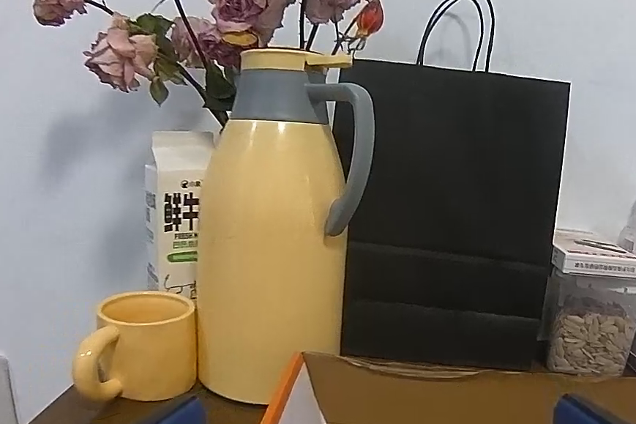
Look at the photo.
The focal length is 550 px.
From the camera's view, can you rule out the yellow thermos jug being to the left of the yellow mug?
yes
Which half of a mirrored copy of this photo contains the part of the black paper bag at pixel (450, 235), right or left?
left
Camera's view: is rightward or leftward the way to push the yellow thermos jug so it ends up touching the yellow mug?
leftward
